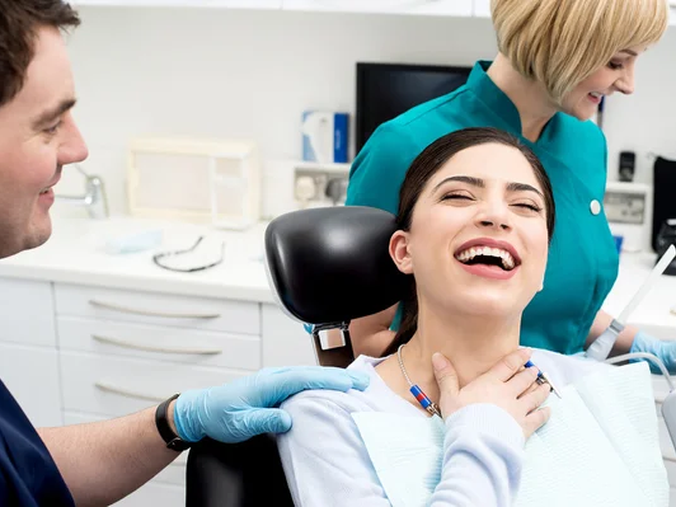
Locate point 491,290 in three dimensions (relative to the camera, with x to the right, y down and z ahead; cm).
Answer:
(21, 5, 118)

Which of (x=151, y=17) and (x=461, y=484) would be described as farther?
(x=151, y=17)

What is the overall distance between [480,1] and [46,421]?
5.84 feet

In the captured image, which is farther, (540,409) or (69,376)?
(69,376)

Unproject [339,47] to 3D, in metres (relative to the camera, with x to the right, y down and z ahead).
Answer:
(0.01, -0.67, 2.73)

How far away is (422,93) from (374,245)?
143 cm

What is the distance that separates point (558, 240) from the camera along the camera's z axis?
57.7 inches

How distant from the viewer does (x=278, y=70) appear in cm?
279

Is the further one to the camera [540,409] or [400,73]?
[400,73]

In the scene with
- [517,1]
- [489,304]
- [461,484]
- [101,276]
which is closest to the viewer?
[461,484]

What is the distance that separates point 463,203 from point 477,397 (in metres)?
0.29

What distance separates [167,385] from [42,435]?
1.15 metres

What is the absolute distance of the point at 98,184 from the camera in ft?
9.41

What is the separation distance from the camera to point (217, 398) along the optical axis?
1227mm

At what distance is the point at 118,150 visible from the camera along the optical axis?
298 centimetres

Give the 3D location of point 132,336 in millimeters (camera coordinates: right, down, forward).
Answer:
(-598, 241, 2458)

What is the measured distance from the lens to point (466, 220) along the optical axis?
121 centimetres

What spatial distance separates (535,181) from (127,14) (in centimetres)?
199

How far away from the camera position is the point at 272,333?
7.69 feet

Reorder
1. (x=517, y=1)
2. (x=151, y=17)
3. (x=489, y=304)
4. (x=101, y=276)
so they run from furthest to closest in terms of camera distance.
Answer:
(x=151, y=17) > (x=101, y=276) > (x=517, y=1) > (x=489, y=304)

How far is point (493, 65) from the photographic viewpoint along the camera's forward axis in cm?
153

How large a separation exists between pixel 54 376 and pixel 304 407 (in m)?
1.63

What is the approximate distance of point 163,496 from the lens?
253cm
